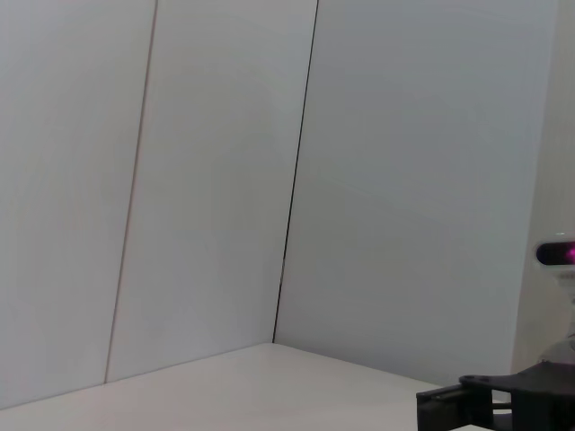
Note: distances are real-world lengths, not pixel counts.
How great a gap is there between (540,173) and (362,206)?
0.269m

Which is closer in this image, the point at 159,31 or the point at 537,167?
the point at 159,31

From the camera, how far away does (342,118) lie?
933 mm

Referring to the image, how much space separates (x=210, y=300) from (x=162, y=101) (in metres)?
0.293

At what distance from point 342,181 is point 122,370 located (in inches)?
18.63

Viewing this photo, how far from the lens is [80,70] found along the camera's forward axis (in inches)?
21.00

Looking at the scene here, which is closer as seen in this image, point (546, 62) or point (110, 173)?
point (110, 173)

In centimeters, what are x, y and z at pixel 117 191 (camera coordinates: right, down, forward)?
(-17.8, -2.9, 59.6)

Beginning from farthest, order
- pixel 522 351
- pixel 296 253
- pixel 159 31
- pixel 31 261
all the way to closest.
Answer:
pixel 296 253 → pixel 522 351 → pixel 159 31 → pixel 31 261

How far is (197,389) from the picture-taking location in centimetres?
65.4

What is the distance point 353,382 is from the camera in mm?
778

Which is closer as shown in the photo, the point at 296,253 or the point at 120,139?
the point at 120,139

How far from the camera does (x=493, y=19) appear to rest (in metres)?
0.852

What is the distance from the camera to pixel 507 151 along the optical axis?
2.756 feet

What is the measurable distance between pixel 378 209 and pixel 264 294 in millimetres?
239

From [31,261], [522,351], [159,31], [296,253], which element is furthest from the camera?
[296,253]

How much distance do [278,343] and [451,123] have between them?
470 mm

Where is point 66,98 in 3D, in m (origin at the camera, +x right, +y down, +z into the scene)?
(-0.204, -0.114, 0.523)

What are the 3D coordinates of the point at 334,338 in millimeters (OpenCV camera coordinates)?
(89, 203, 924)

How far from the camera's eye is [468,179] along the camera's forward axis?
33.75 inches

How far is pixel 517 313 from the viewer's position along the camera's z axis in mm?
825

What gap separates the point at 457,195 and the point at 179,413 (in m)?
0.536

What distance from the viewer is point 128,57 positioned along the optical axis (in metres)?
0.585
